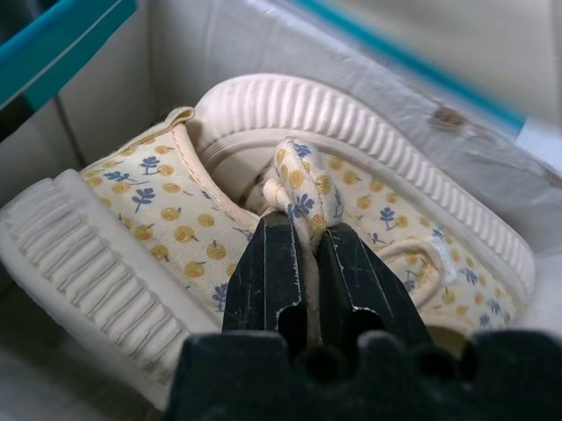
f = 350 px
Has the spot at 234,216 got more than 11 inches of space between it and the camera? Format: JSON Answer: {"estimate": false}
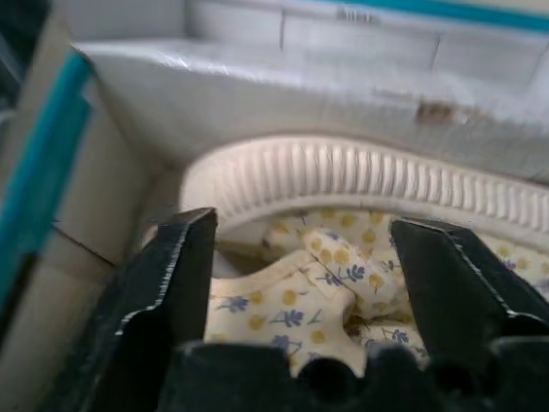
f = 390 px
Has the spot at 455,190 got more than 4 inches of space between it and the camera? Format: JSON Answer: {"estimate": true}
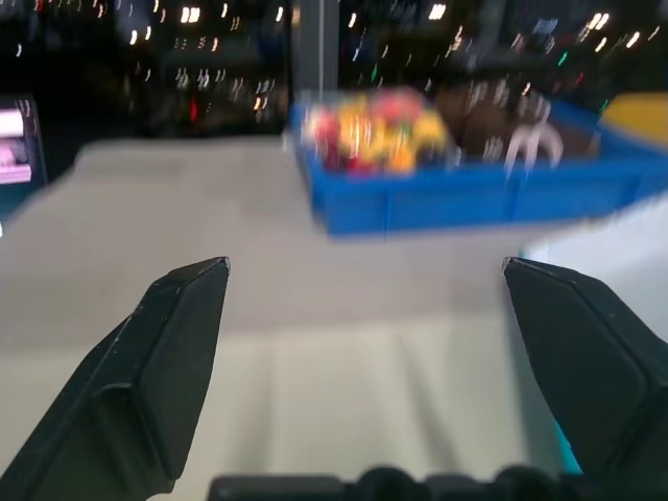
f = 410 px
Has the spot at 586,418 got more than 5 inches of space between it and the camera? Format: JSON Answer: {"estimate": false}
